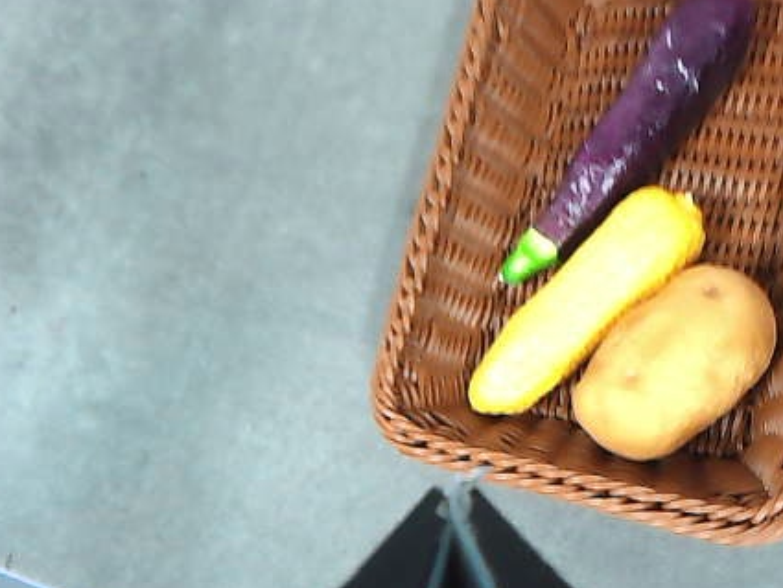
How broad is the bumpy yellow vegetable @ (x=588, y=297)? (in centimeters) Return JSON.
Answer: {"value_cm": 3.5}
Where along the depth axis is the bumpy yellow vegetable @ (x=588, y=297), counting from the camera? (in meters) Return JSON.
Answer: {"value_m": 0.361}
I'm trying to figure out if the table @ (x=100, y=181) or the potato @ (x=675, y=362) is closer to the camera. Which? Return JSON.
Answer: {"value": "potato"}
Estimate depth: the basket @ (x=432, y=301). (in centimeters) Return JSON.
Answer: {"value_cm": 38.4}
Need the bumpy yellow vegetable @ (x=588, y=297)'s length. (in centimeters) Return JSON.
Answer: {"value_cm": 13.3}
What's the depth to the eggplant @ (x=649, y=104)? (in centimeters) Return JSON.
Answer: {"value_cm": 37.6}
